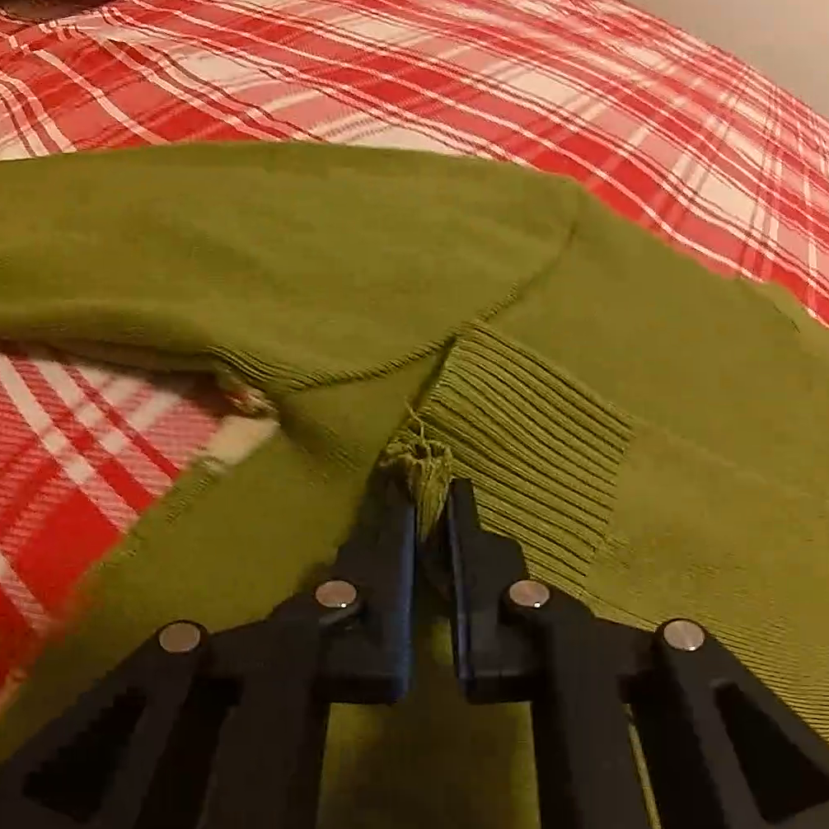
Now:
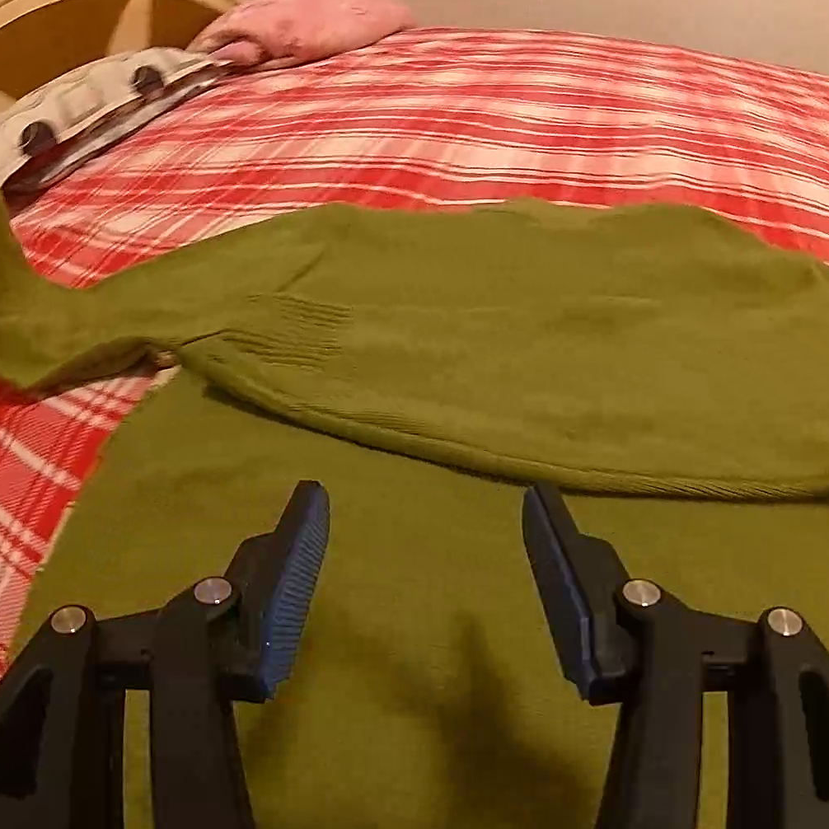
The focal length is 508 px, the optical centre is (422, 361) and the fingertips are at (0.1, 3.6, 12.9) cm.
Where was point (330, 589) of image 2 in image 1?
out of view
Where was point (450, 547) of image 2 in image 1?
out of view
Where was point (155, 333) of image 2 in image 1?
[234, 326]
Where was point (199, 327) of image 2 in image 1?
[317, 339]
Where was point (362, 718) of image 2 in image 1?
out of view
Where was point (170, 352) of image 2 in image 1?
[263, 394]
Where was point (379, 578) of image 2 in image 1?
out of view
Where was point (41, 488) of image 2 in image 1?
out of view
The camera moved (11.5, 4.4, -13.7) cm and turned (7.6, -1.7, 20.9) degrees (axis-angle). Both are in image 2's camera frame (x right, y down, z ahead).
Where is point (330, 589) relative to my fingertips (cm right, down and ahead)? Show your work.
In image 1: out of view, so can't triangulate
Depth ~ 16.9 cm
Right of the camera ~ -3.4 cm
Down from the camera ~ 8.3 cm
From the fingertips = (right, down, depth) - fingertips = (-3.4, 8.3, 16.9) - (0.1, 3.6, 12.9) = (-3.5, 4.7, 4.0) cm
Between the fingers? no
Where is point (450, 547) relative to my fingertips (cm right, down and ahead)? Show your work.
In image 1: out of view, so can't triangulate
Depth ~ 17.9 cm
Right of the camera ~ 1.0 cm
Down from the camera ~ 6.9 cm
From the fingertips = (right, down, depth) - fingertips = (1.0, 6.9, 17.9) - (0.1, 3.6, 12.9) = (0.9, 3.3, 5.0) cm
Between the fingers? no
